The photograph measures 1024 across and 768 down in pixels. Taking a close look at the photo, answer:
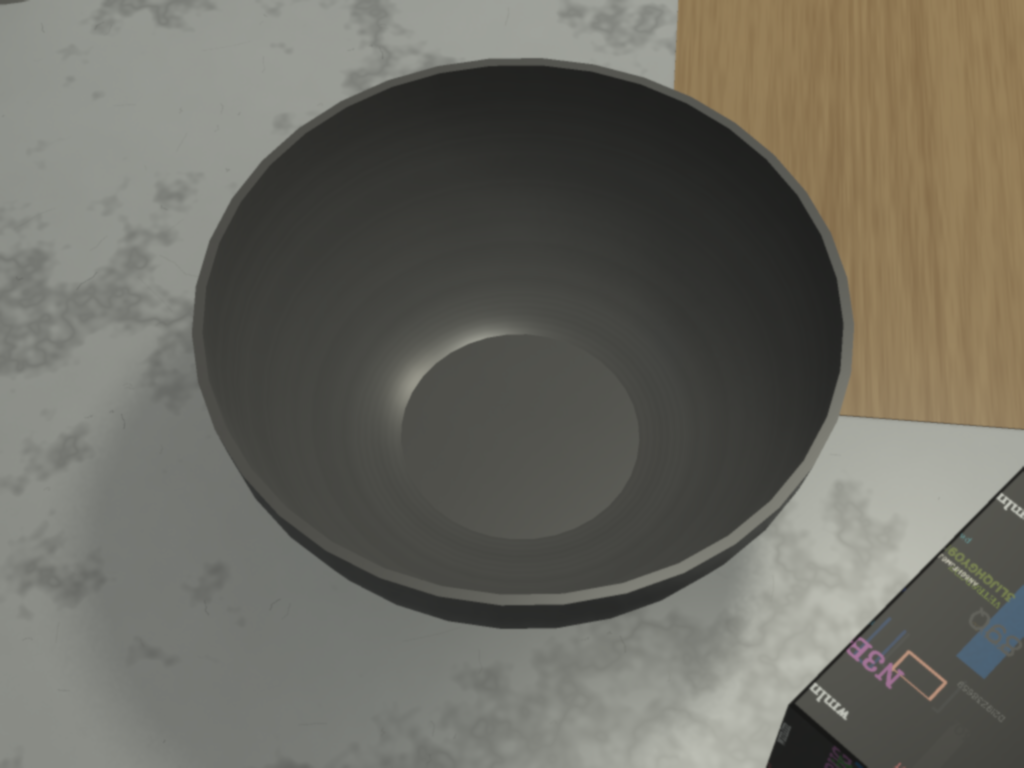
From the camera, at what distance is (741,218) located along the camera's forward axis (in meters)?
0.570

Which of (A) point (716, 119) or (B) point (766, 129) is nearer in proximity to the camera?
(A) point (716, 119)

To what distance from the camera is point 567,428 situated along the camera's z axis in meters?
0.582

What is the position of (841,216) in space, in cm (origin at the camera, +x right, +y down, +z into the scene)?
(11.4, -5.8, 63.3)

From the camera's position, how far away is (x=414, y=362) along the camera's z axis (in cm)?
59.3

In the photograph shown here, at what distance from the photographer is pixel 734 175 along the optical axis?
565 millimetres

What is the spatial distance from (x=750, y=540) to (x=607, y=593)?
0.155 ft

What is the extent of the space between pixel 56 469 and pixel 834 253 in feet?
0.820

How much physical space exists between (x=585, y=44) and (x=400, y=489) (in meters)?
0.200

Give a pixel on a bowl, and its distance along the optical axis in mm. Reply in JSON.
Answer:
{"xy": [522, 340], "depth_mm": 600}

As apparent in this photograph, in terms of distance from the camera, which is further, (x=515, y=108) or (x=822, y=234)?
(x=515, y=108)

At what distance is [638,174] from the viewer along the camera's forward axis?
23.11 inches

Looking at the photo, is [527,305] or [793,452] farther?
[527,305]

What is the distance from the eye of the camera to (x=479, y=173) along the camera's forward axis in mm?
594

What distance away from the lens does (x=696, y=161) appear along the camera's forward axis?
0.573 meters

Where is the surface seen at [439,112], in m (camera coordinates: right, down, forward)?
(-0.023, -0.086, 0.579)

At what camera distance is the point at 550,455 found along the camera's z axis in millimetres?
577

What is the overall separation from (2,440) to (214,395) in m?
0.113
